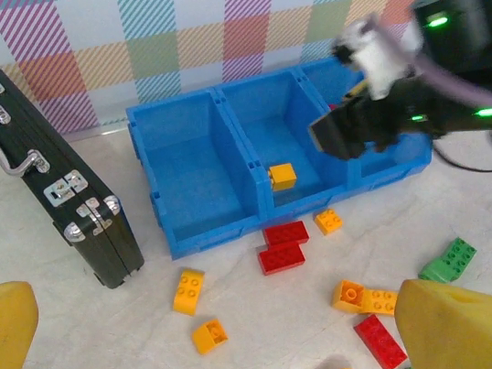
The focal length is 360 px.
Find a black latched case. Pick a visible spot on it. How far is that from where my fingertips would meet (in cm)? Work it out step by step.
Where the fingertips would meet: pixel (215, 300), depth ≈ 9.3 cm
Black latched case: pixel (86, 213), depth ≈ 36.4 cm
Forward = object depth − fingertip depth = 36.4 − 9.3 = 27.1 cm
Right of the fingertips ≈ -12.9 cm
Down from the fingertips ≈ 1.5 cm
Total distance = √(forward² + right² + down²) = √(27.1² + (-12.9)² + 1.5²) = 30.1 cm
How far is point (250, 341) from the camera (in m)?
0.496
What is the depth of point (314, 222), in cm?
59.7
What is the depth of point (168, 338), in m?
0.496
